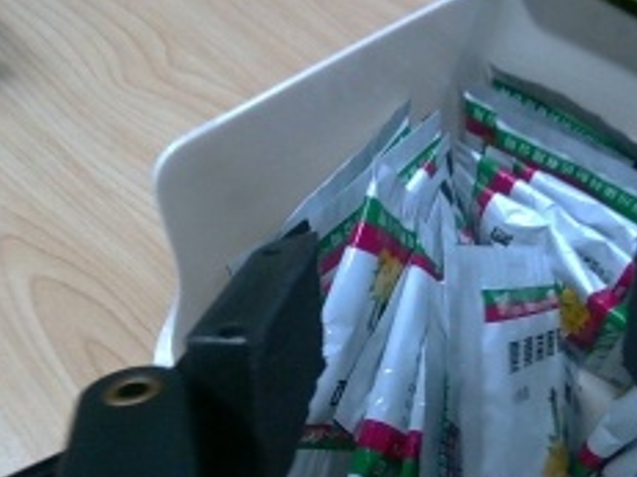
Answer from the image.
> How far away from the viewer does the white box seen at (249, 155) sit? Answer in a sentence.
From the viewpoint of this photo, the white box seen at (249, 155) is 0.151 meters away.
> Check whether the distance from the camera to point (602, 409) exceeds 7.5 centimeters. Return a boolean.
True
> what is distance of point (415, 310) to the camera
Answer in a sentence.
From the lens, point (415, 310) is about 0.157 meters away.
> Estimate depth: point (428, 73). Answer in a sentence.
The range from the camera to point (428, 73) is 0.179 meters.
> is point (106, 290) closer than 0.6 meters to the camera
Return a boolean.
True
